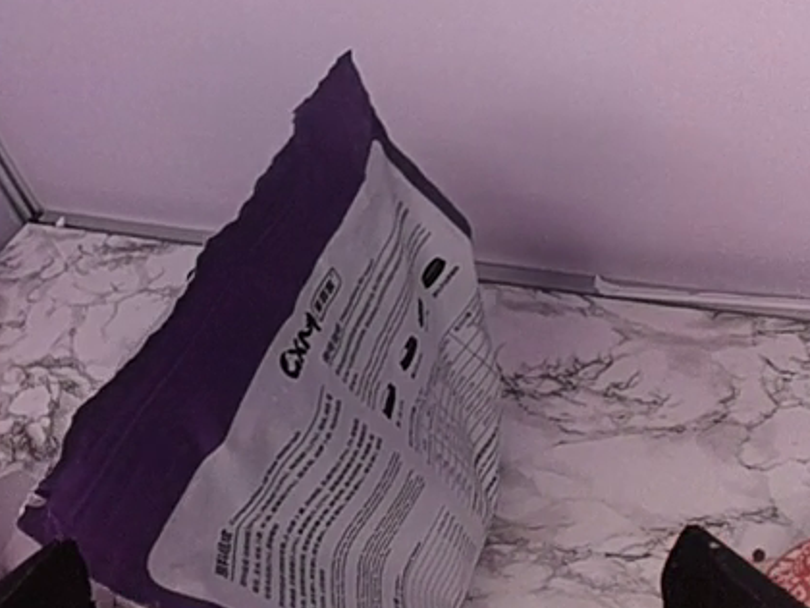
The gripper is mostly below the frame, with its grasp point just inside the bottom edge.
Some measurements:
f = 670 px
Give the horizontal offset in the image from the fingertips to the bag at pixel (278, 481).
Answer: 3.4 cm left
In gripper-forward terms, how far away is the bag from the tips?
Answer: 11.0 cm
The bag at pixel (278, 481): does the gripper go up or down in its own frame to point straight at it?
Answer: down
